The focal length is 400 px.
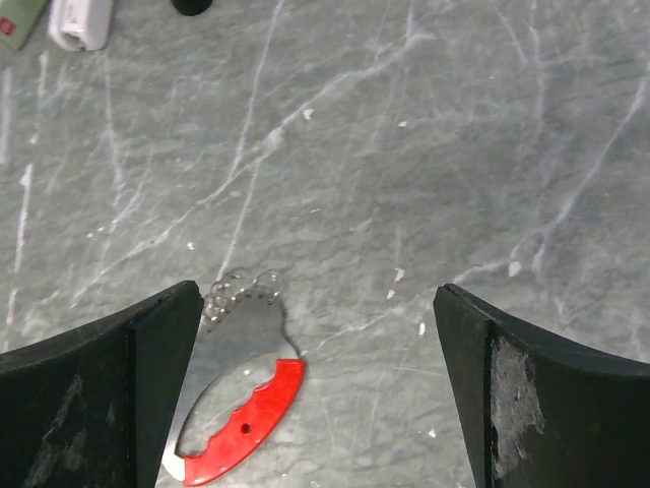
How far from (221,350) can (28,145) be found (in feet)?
0.883

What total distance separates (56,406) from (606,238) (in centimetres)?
30.6

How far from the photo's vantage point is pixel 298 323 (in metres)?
0.289

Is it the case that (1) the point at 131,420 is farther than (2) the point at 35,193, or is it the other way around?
(2) the point at 35,193

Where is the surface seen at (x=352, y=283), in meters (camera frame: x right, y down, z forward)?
(0.015, 0.030, 0.289)

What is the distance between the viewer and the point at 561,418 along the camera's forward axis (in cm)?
7.0

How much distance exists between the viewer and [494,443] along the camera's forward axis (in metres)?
0.097

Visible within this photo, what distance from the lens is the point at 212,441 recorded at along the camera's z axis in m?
0.278

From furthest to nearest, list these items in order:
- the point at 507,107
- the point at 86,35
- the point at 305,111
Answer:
the point at 86,35, the point at 305,111, the point at 507,107

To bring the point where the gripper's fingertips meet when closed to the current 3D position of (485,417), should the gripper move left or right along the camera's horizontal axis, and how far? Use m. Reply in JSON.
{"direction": "right", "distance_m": 0.042}

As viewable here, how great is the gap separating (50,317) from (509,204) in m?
0.370

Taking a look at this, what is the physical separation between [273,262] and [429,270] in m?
0.114

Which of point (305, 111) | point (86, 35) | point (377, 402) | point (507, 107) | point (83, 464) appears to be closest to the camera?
point (83, 464)

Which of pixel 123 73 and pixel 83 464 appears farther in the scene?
pixel 123 73

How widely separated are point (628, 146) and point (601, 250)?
0.077 m

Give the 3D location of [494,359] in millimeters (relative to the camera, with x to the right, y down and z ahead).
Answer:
(39, 29, 96)

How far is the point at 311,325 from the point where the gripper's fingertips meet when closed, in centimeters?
14.5

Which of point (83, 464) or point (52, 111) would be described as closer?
point (83, 464)

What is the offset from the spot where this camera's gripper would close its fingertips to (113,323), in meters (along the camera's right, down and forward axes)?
(-0.051, 0.003, -0.052)

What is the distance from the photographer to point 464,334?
0.116m

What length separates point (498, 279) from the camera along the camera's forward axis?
0.894 ft

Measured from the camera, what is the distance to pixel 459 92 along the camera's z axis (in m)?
0.304

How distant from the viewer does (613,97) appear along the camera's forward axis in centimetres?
28.4

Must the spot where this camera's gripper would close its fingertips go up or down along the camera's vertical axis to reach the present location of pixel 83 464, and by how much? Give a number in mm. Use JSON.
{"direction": "down", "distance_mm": 28}

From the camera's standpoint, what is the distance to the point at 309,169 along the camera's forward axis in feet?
1.023

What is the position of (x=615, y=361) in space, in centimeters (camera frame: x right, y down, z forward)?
(5.4, 2.3, 7.5)

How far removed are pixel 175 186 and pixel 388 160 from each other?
0.175m
